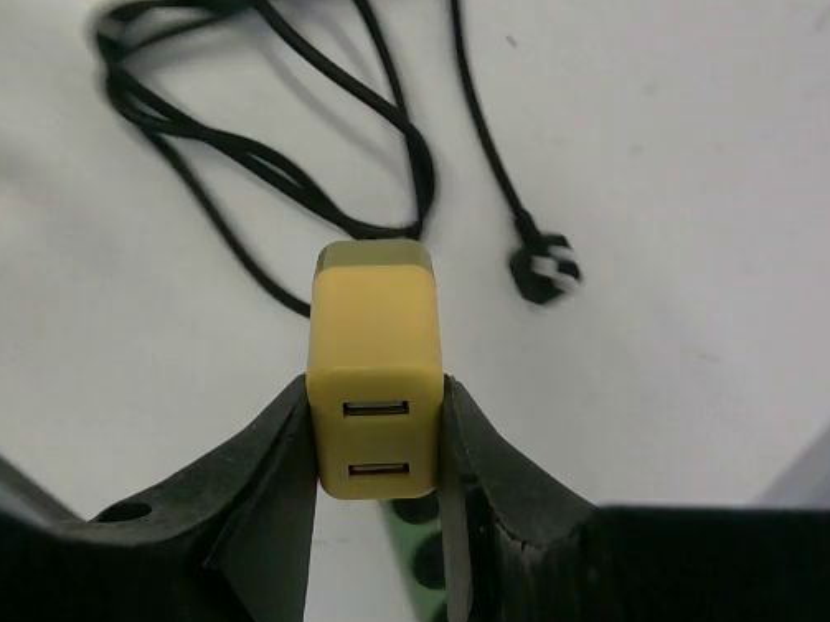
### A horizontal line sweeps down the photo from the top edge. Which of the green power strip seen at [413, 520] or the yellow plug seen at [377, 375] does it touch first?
The yellow plug

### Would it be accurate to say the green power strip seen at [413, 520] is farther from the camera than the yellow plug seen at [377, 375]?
Yes

